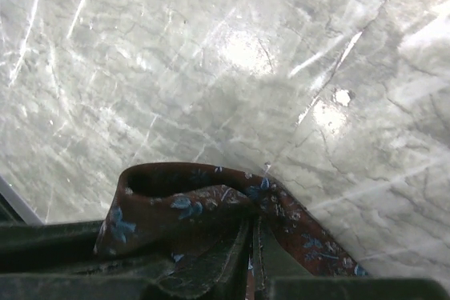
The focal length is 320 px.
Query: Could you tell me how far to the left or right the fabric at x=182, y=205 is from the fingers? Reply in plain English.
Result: Compared with the fingertips, the fabric sits off to the side by 2.2 cm left.
